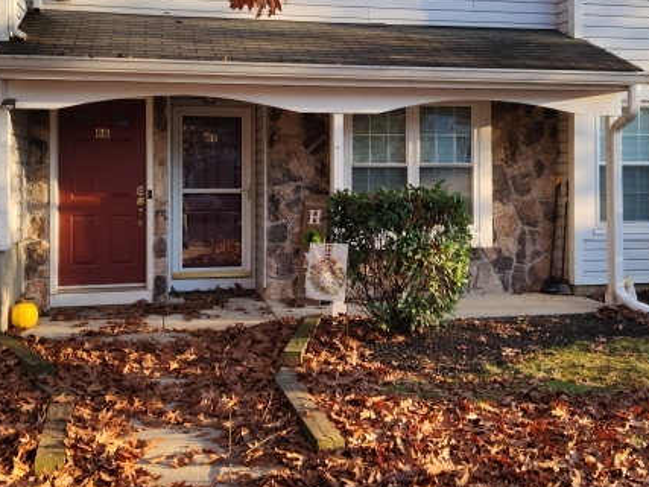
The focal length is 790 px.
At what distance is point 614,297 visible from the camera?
30.3ft

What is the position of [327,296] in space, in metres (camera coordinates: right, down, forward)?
(0.03, 0.49, 7.70)

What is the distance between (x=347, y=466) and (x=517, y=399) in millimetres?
1862

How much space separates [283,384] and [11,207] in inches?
147

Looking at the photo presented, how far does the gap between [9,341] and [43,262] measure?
6.80 ft

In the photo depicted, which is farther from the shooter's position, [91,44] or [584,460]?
[91,44]

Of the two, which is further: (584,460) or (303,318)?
(303,318)

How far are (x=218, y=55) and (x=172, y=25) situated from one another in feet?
4.18

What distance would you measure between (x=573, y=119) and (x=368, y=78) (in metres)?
3.07

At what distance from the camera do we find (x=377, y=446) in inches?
178

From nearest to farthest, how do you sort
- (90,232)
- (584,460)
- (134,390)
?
(584,460)
(134,390)
(90,232)

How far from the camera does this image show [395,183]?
954 cm

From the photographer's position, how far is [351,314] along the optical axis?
28.4ft

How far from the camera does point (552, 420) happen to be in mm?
5149

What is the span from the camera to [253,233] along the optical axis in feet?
32.3

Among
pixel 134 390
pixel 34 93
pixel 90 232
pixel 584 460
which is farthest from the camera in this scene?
pixel 90 232

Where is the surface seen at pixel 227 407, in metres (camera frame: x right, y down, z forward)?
(-0.65, 1.08, 5.39)

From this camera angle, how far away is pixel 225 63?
756 cm

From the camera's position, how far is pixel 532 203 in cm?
989

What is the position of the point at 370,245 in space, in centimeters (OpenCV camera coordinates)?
(42, 1, 730)

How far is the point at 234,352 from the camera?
6822 mm

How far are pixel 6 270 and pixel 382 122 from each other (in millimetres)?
4490

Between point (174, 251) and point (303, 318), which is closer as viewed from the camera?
point (303, 318)
